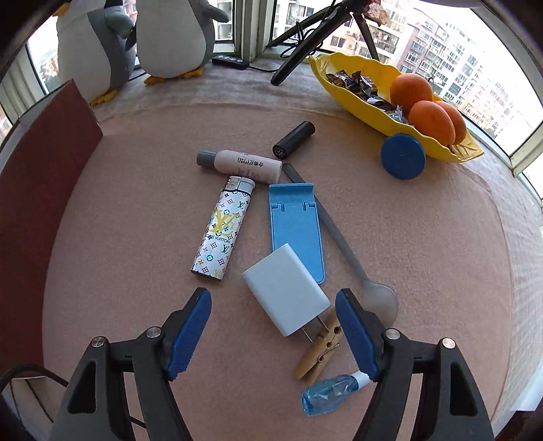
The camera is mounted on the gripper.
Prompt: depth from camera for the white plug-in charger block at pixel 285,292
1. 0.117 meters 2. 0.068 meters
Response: 1

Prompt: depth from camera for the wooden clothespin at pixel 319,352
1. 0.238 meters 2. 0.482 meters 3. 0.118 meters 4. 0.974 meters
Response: 3

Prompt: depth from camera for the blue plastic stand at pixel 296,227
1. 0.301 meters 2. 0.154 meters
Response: 2

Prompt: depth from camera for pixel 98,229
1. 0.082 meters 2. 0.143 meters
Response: 2

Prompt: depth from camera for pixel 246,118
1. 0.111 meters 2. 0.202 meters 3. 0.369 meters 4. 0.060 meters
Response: 2

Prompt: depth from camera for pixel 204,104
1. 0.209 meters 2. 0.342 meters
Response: 1

